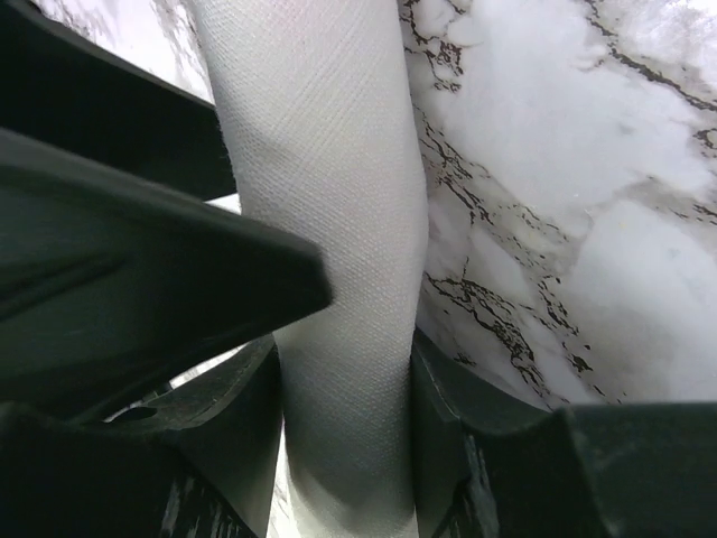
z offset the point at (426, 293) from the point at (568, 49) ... 5 cm
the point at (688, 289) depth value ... 9 cm
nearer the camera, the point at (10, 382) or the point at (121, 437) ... the point at (121, 437)
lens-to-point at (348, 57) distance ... 9 cm
